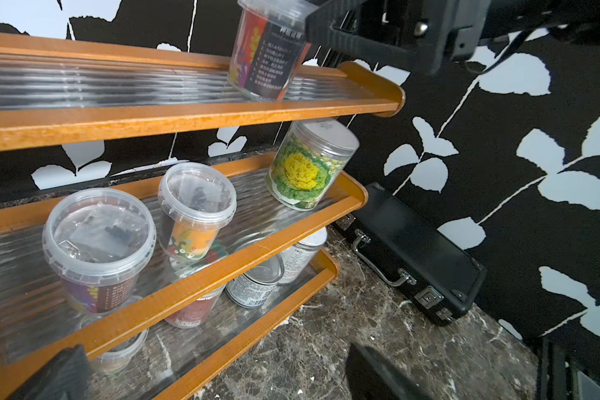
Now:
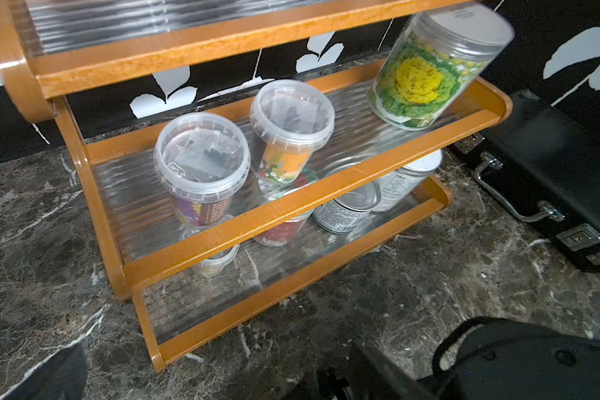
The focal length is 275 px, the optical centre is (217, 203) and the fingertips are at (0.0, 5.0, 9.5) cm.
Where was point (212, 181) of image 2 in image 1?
[112, 261]
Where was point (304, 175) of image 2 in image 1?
[214, 251]
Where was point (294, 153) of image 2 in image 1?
[201, 230]
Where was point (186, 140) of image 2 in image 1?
[86, 216]
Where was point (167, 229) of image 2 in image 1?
[60, 318]
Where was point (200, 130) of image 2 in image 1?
[103, 205]
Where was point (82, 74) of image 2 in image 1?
out of view
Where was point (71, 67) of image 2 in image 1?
out of view
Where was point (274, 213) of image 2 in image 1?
[183, 292]
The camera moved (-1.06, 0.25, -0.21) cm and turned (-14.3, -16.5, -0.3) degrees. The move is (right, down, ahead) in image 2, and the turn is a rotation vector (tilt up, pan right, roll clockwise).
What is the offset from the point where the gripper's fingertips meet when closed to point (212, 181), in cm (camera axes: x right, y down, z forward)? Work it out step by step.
In image 1: (112, 261)
Lens distortion: small
With the camera's turn undone = (112, 261) rotated by (14.3, 16.5, 0.3) degrees = (197, 189)
Parallax in x = 197 - 212 = -15 px
Pixels from centre = 197 - 217 = -20 px
Depth = (focal length * move right - pixels from centre * move ahead) / parallax = (275 * (-1.06) - (-20) * (-0.21)) / (-15) = (-291.5 - 4.2) / (-15) = -295.7 / (-15) = 19.7 cm
Right of the camera = (x - centre x) * depth / focal length = (212 - 217) * 19.7 / 275 = -0.4 cm
Down from the camera = (y - centre y) * depth / focal length = (181 - 203) * 19.7 / 275 = -1.6 cm
From the fingertips = (right, down, depth) - fingertips = (-0.4, -1.6, 19.7) - (0.0, 5.0, 9.5) = (-0.4, -6.6, 10.2) cm
Would closing now pinch that exact spot? no
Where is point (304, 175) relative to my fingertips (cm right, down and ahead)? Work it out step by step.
In image 1: (214, 251)
Lens distortion: small
With the camera's turn undone = (214, 251) rotated by (14.3, 16.5, 0.3) degrees = (295, 182)
Parallax in x = 295 - 304 = -9 px, too small to triangulate
Depth by eye ≈ 27.4 cm
Right of the camera ≈ 8.7 cm
Down from the camera ≈ -2.6 cm
From the fingertips = (right, down, depth) - fingertips = (8.7, -2.6, 27.4) - (0.0, 5.0, 9.5) = (8.7, -7.6, 17.9) cm
Would closing now pinch that exact spot? no
